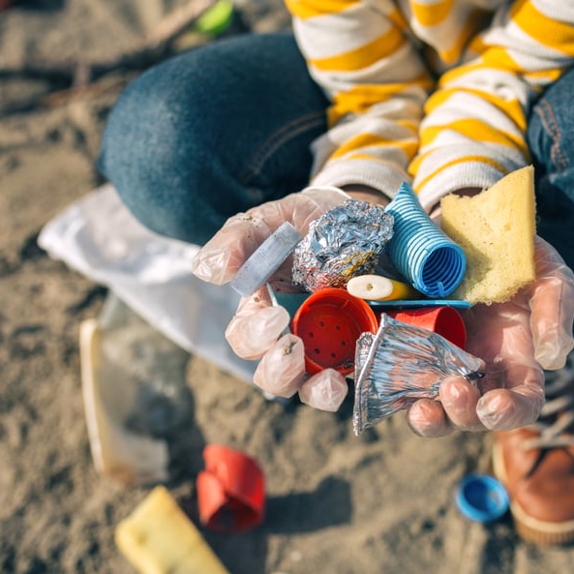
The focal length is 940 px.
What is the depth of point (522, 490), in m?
0.729
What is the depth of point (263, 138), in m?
0.647
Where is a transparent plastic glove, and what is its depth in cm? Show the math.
Location: (258, 308)
Edge pixels: (262, 205), (276, 395)
Span in the image = √((276 − 262)² + (395 − 205)²) = 191 px
Actual span ≈ 10.0 cm
Depth = focal length × actual span ÷ span in the image = 940 × 10.0 ÷ 191 = 49.2 cm
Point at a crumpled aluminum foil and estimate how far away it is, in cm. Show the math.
Location: (404, 369)
Edge pixels: (355, 389), (459, 347)
Span in the image = √((459 − 355)² + (389 − 347)²) = 112 px
Actual span ≈ 5.9 cm
Depth = focal length × actual span ÷ span in the image = 940 × 5.9 ÷ 112 = 49.5 cm
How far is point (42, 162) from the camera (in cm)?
94.7
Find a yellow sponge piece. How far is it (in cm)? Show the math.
Location: (495, 237)
Edge pixels: (485, 302), (504, 176)
Span in the image = √((504 − 485)² + (302 − 176)²) = 127 px
Actual span ≈ 7.1 cm
Depth = focal length × actual span ÷ span in the image = 940 × 7.1 ÷ 127 = 52.6 cm
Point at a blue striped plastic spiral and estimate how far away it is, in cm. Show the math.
Location: (423, 248)
Edge pixels: (395, 196), (448, 294)
Span in the image = √((448 − 395)² + (294 − 196)²) = 111 px
Actual span ≈ 6.2 cm
Depth = focal length × actual span ÷ span in the image = 940 × 6.2 ÷ 111 = 52.5 cm
